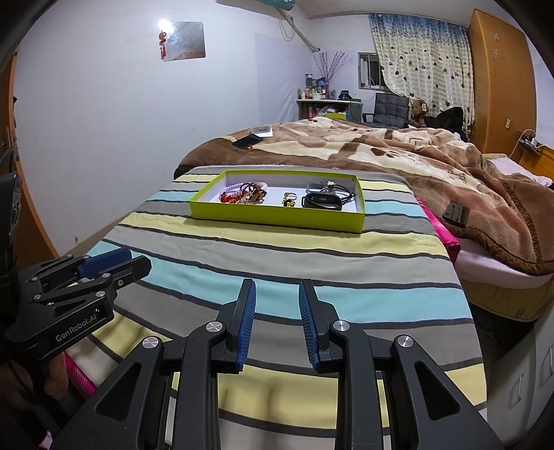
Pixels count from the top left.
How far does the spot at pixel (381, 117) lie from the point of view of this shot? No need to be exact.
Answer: 2.1 m
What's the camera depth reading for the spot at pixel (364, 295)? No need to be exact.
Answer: 0.2 m
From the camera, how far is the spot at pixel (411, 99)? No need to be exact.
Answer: 1.7 m
